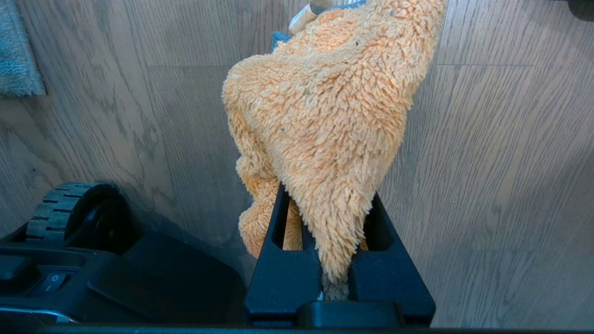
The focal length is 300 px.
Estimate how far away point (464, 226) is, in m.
0.502
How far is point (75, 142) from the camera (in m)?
0.458
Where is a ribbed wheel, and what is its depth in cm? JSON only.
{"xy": [68, 201], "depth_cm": 39.9}
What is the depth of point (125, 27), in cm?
38.1
